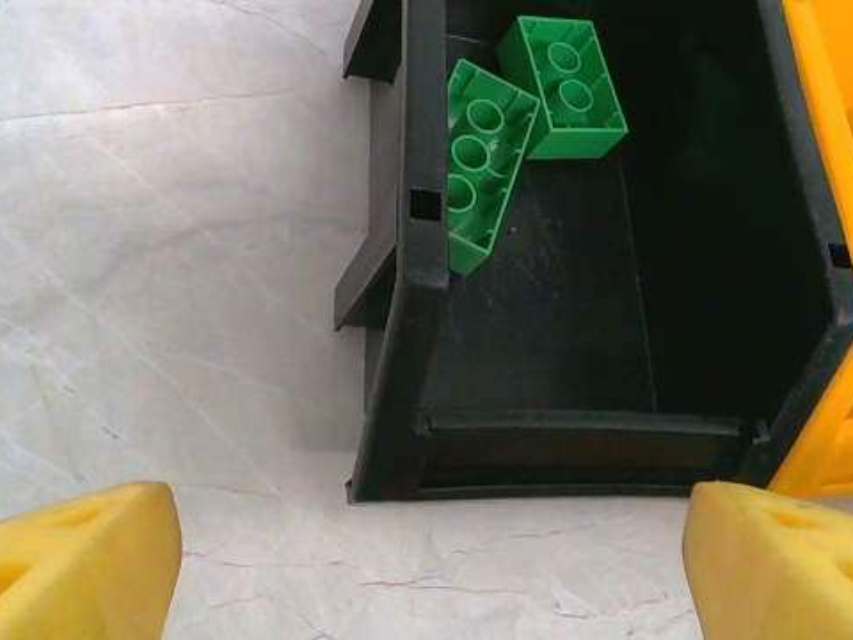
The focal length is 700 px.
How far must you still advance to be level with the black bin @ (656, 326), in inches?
Along the tool axis, the black bin @ (656, 326) sits beyond the tool tip by 5.3 inches.
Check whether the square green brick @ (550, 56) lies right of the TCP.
yes
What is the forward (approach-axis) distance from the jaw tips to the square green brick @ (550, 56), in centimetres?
Along the gripper's pointing direction, the square green brick @ (550, 56) lies ahead of the fingertips by 18.2 centimetres.
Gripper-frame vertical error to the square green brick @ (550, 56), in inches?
The TCP, moving up or down in the gripper's frame to center on the square green brick @ (550, 56), needs to go 1.1 inches up.
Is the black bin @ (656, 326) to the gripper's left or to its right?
Aligning the TCP with the black bin @ (656, 326) requires a shift to the right.
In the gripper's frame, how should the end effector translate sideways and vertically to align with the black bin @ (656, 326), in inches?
The in-plane displacement from the gripper axis to the black bin @ (656, 326) amounts to 3.1 inches right and 2.1 inches down.
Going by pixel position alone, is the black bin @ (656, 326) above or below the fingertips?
The black bin @ (656, 326) appears above the fingertips in the picture.
